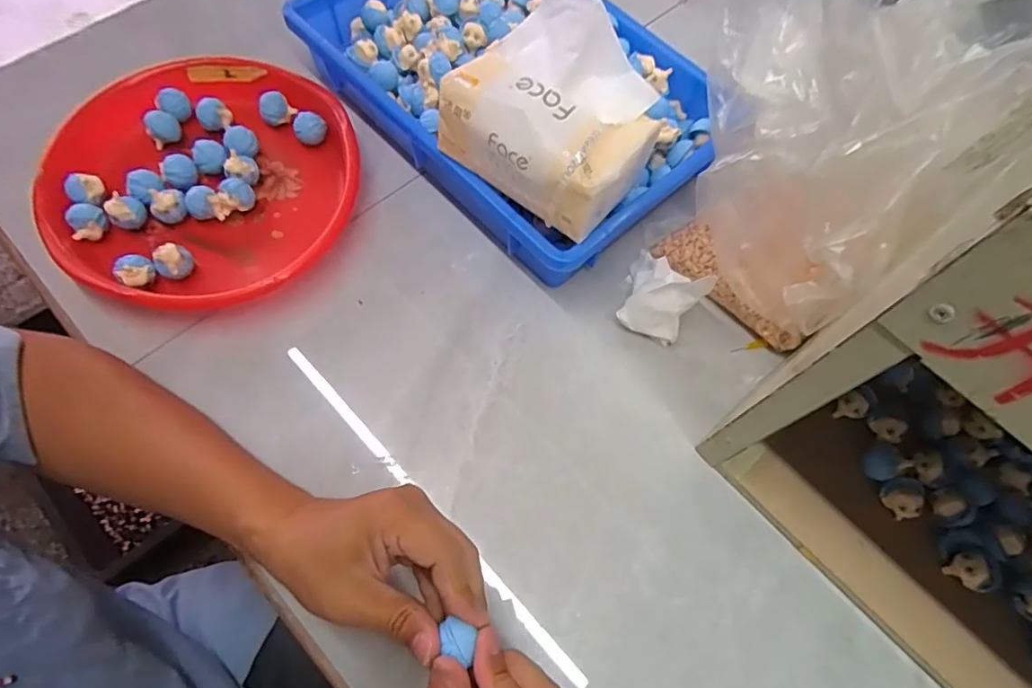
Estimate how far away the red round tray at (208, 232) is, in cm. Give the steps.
Edges: (31, 186), (359, 186)
Physical size: about 28.3 cm
Apparent size = 359 - 31 = 328 px
Focal length: about 540 px
Distance from the camera = focal length * physical size / apparent size = 540 * 28.3 / 328 = 46.6 cm
